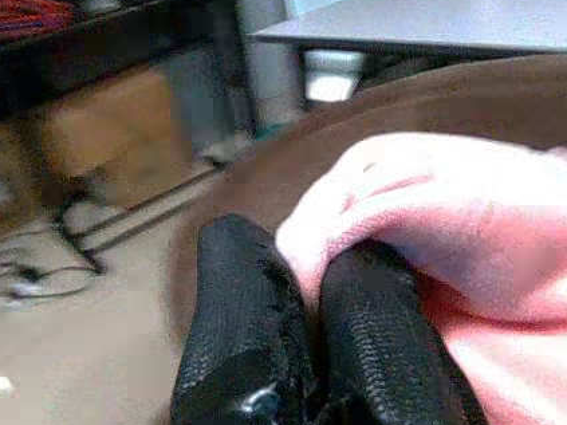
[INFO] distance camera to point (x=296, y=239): 8 cm
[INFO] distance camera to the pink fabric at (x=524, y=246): 9 cm
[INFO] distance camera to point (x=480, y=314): 9 cm
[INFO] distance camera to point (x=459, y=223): 8 cm
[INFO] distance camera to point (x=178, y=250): 71 cm
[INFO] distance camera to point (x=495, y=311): 9 cm
